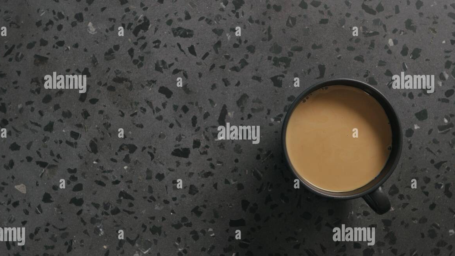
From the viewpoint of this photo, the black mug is 406 mm away.
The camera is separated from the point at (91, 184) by 448 mm.
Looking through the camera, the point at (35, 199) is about 448 mm away.
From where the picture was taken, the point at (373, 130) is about 414 mm away.
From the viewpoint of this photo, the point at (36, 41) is 450 mm away.
